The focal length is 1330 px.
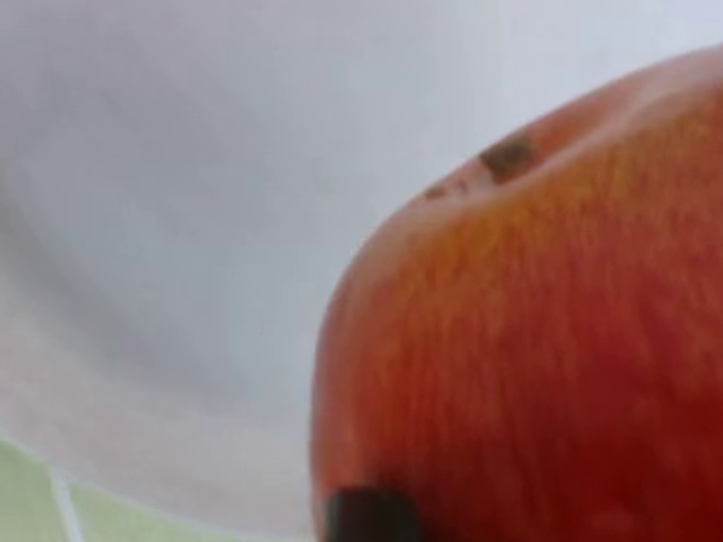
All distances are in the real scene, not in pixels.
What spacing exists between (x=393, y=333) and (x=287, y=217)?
4.63 inches

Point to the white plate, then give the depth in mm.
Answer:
[124, 212], 223 mm

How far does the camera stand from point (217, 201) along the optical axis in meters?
0.22

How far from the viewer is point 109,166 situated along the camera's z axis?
221mm

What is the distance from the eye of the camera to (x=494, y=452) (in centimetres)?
9.5

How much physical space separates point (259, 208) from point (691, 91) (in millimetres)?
118

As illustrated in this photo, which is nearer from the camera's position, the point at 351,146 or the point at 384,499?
the point at 384,499

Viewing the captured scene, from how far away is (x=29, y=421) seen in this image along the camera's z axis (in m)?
0.22

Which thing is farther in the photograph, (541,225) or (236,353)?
(236,353)

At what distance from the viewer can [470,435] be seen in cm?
9.7

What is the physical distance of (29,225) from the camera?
0.732 feet

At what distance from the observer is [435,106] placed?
216mm

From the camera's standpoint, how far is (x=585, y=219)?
0.10 meters

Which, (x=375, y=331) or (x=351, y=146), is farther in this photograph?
(x=351, y=146)

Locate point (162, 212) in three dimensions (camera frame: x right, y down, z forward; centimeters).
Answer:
(-3.4, -1.0, 22.2)

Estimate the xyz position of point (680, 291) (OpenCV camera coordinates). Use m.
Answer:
(0.022, 0.002, 0.095)
